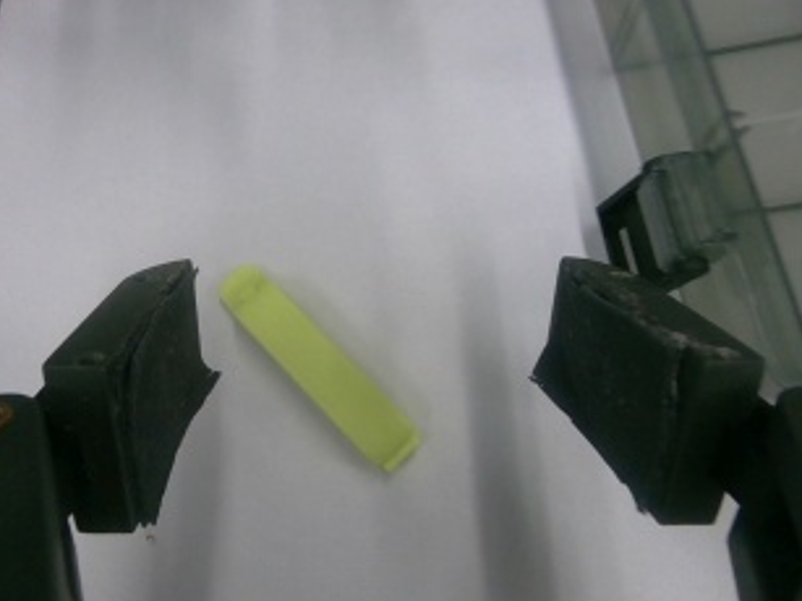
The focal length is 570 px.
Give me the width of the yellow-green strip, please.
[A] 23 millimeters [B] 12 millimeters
B
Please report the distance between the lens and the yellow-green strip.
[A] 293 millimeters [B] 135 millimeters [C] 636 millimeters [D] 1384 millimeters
B
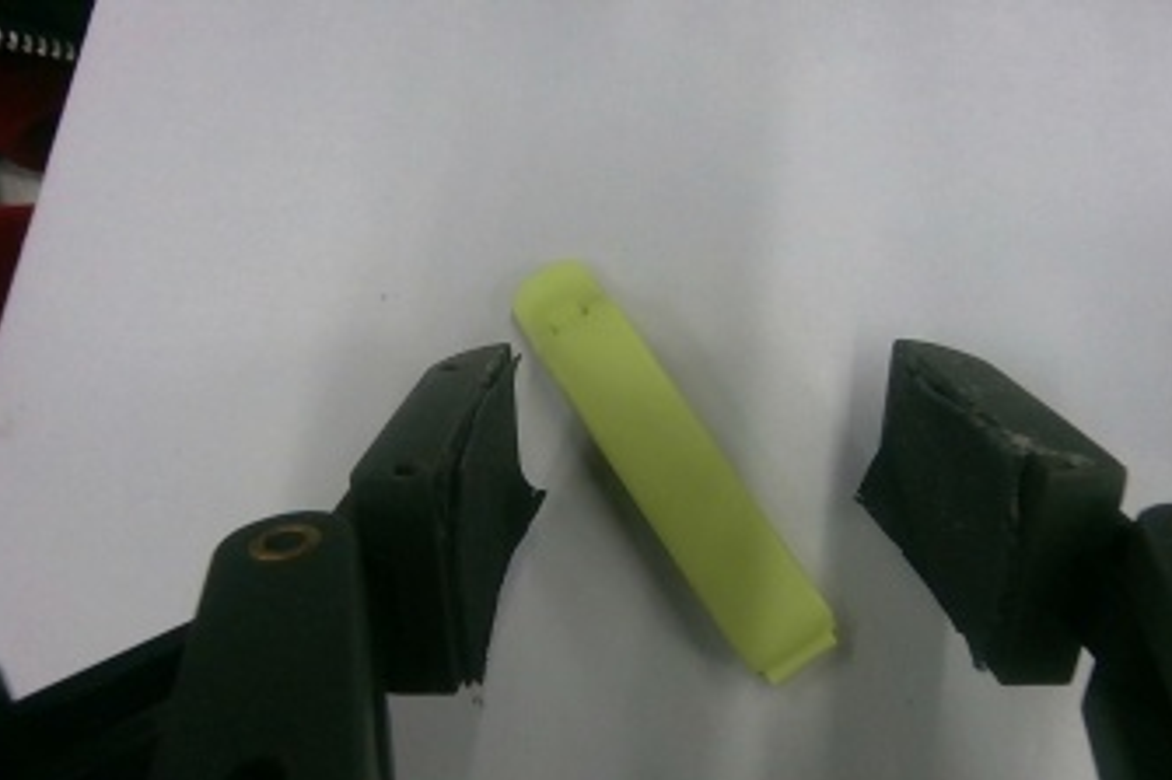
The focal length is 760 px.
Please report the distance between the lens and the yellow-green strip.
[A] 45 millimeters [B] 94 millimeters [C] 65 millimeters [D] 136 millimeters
B
